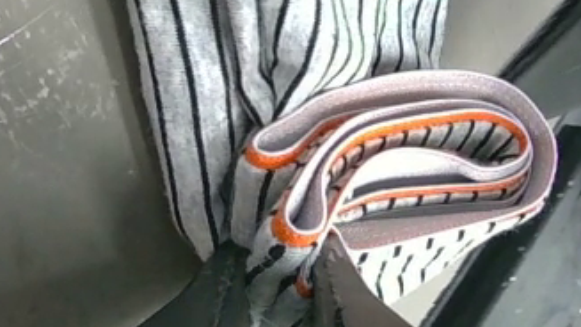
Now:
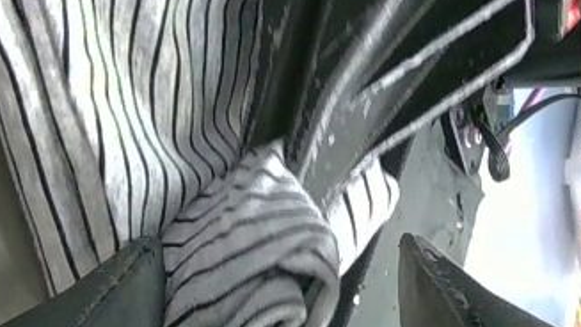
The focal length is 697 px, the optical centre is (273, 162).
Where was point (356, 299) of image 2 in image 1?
out of view
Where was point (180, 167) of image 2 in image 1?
moved
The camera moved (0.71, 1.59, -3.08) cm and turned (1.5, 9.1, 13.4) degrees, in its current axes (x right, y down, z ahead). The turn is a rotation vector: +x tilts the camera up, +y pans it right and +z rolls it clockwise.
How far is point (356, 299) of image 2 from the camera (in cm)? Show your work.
In image 1: out of view, so can't triangulate
Depth ≈ 29.9 cm
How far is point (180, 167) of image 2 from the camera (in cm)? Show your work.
In image 1: it moved, so can't triangulate
Depth ≈ 16.3 cm
